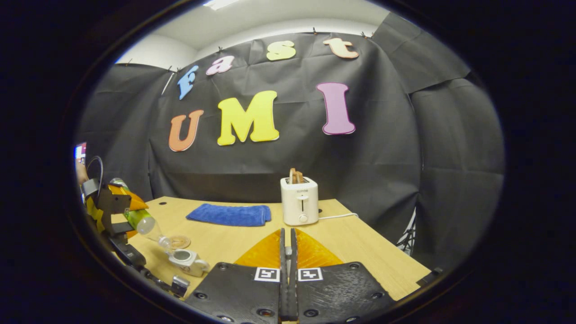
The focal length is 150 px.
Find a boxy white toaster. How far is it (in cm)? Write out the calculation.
Pixel: (299, 192)
Edge pixels: (281, 202), (317, 200)
Size in pixels = sqrt((317 - 281)^2 + (202 - 200)^2) = 36 px
Physical size: about 12.6 cm
Depth = focal length * physical size / size in pixels = 150 * 12.6 / 36 = 52.5 cm
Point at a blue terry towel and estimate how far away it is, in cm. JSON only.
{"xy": [253, 215], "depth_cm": 59.2}
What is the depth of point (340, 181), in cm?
72.3
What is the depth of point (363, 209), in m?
0.685
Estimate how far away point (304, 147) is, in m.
0.701
